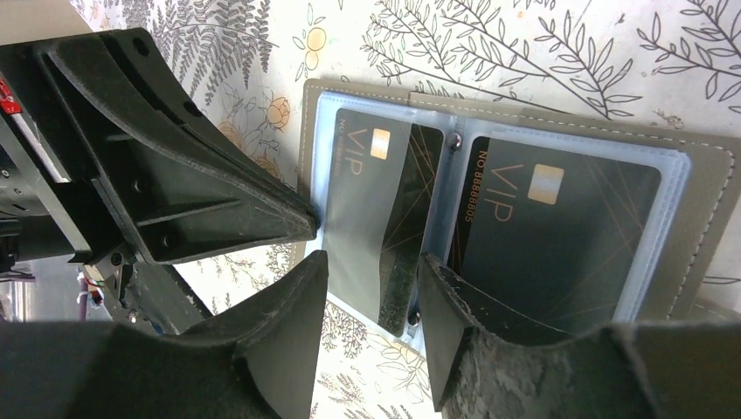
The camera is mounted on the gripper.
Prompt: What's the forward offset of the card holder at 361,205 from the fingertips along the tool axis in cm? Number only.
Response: 2.4

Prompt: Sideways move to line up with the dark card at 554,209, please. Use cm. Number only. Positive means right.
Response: +5.5

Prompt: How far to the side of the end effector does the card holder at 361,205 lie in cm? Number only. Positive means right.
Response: -0.5

